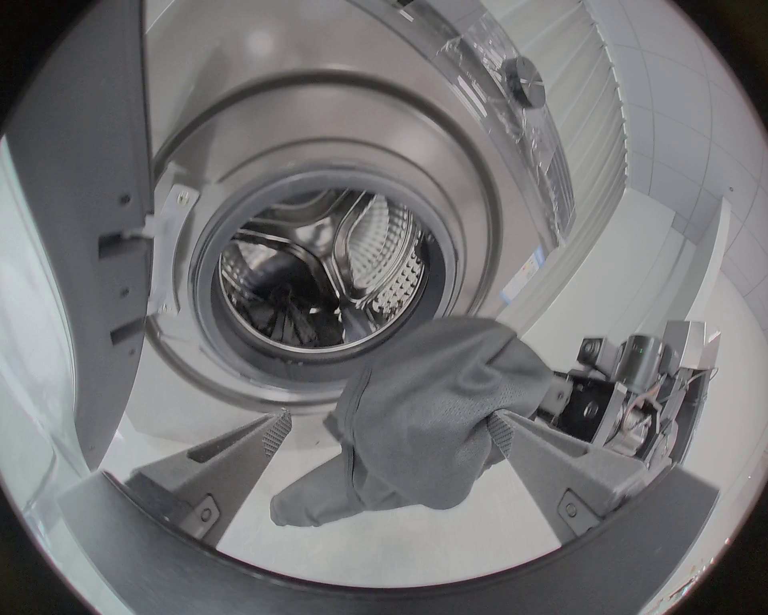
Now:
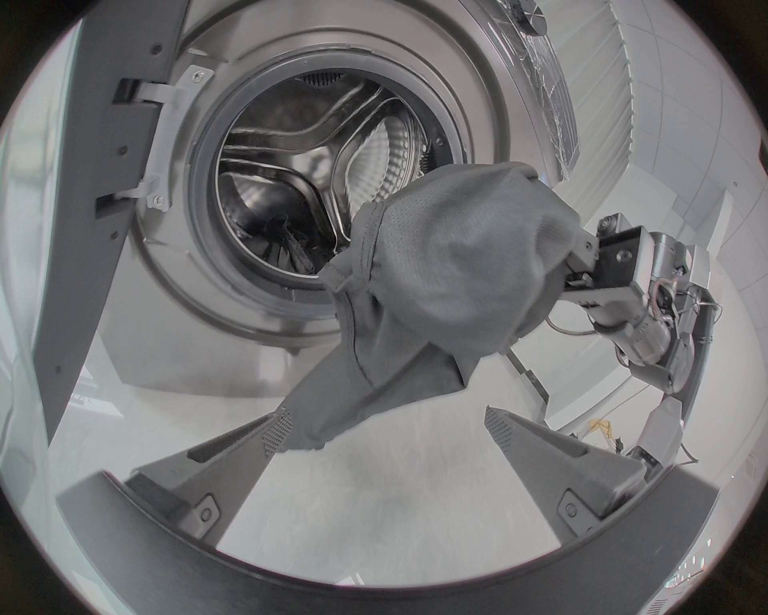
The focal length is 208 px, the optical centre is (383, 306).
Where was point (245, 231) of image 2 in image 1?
[253, 293]
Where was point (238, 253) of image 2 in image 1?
[243, 336]
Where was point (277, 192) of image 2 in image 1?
[281, 258]
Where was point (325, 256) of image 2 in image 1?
[328, 320]
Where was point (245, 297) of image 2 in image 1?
[252, 380]
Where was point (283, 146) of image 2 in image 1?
[286, 218]
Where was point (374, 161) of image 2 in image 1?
[374, 228]
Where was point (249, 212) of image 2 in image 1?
[256, 274]
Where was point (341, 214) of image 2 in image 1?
[343, 276]
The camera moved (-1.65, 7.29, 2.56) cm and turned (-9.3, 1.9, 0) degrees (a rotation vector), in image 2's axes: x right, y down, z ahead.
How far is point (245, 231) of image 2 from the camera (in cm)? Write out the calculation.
In image 1: (253, 293)
Lens distortion: too large to triangulate
Estimated depth ≈ 43.8 cm
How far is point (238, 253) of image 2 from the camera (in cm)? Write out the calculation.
In image 1: (243, 336)
Lens distortion: too large to triangulate
Estimated depth ≈ 24.2 cm
